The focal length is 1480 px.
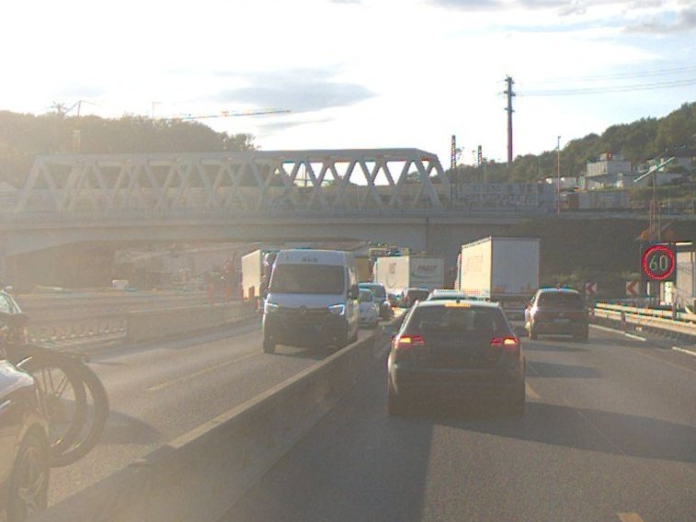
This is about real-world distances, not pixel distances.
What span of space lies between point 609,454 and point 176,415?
20.3ft

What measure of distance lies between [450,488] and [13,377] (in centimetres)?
412

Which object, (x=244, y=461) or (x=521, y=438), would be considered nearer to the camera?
(x=244, y=461)

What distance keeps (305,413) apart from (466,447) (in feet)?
6.40

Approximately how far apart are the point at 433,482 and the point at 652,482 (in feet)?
6.03

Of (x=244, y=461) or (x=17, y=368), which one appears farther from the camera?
(x=244, y=461)

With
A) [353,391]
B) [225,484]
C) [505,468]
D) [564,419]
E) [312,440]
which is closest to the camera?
[225,484]

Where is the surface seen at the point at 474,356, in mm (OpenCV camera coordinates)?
(1505, 1076, 17495)

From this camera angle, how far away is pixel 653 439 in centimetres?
1572

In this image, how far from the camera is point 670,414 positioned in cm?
1902

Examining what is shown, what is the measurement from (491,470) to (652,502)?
7.55 feet

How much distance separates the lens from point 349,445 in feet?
49.3

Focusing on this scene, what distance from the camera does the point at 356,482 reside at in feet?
39.8

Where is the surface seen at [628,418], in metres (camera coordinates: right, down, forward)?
(3.53, 1.90, 18.46)

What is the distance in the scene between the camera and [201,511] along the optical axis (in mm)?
9304

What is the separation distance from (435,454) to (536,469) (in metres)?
1.40

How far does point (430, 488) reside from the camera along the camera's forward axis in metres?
11.9

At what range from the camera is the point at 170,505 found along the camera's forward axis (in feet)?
27.4

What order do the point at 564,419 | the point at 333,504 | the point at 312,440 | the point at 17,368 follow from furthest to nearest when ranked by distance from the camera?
the point at 564,419
the point at 312,440
the point at 333,504
the point at 17,368

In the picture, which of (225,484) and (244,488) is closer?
(225,484)

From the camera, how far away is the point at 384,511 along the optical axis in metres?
10.6

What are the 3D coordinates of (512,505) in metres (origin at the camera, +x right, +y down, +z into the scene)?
(1.20, 1.71, 10.74)

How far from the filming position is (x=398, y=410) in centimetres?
1780
